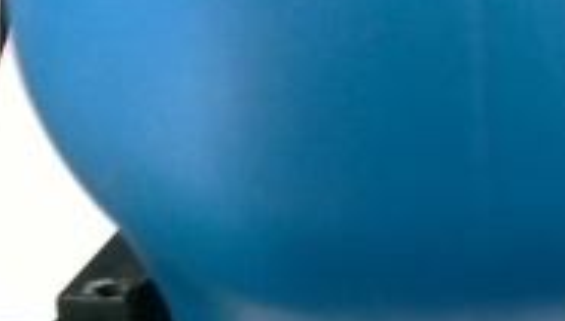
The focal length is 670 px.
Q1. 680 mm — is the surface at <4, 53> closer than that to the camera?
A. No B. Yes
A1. B.

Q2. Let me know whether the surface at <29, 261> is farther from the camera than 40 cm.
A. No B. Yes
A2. A.

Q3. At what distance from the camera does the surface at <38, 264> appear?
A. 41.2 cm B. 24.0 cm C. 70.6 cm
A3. B.

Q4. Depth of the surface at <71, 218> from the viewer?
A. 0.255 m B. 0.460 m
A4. A.

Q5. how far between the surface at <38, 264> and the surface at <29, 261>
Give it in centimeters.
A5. 0.4 cm

